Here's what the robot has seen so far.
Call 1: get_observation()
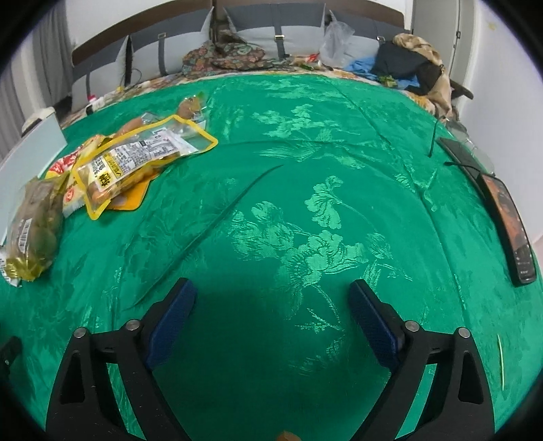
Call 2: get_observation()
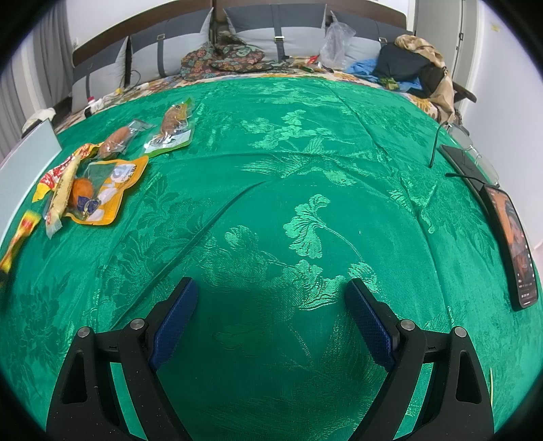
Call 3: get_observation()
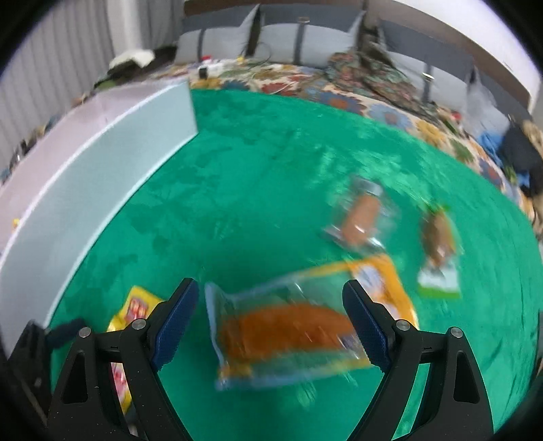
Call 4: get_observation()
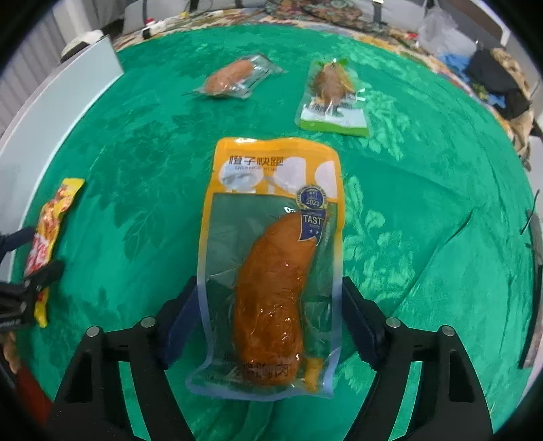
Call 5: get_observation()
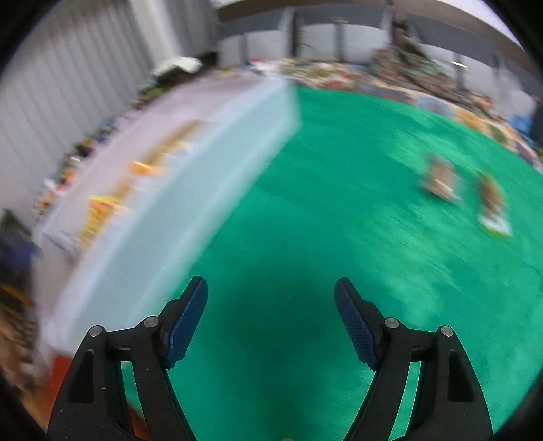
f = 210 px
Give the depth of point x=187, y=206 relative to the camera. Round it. The camera is 0.22 m from point x=187, y=206.
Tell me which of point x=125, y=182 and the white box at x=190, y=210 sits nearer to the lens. I'd say the white box at x=190, y=210.
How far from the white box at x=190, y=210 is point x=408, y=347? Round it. Around 0.23 m.
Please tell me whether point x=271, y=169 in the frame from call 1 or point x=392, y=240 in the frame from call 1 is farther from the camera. Point x=271, y=169 in the frame from call 1 is farther.
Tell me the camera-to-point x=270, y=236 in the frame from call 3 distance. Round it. Looks like 0.19 m.
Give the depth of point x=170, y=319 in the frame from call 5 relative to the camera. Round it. Approximately 0.07 m.
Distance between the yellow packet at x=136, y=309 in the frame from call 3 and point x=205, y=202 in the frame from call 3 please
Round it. I'd say 0.13 m.
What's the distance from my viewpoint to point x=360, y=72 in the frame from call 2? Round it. The depth is 0.79 m.
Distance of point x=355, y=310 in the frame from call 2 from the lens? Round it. 0.09 m or so.
